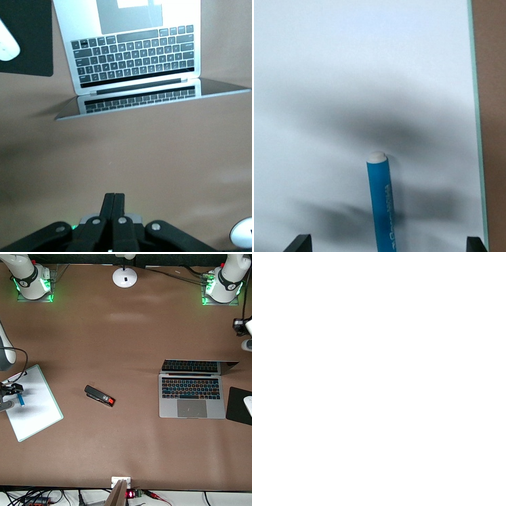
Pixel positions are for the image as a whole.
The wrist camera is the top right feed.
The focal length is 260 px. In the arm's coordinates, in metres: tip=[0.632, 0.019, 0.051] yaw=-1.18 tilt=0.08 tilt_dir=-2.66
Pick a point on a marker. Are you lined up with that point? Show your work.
Marker: at (383, 217)
Going straight down, the gripper lands at: (393, 213)
Gap right in the image: about -0.007 m
Gap up in the image: about -0.002 m
Image right, in the arm's axes = (cos(yaw), sin(yaw)) = (cos(-1.18), sin(-1.18)) = (0.381, -0.925)
Image up, in the arm's axes = (-sin(yaw), cos(yaw)) = (0.925, 0.381)
Move = gap right * image right + gap up * image up = -0.007 * (0.381, -0.925) + (-0.002) * (0.925, 0.381) = (-0.005, 0.006) m
New position = tip + move = (0.632, 0.019) + (-0.005, 0.006) = (0.627, 0.025) m
Length of the move = sqrt((-0.005)^2 + 0.006^2) = 0.008 m
Lined up (within 0.02 m)? 0.008 < 0.02, so yes
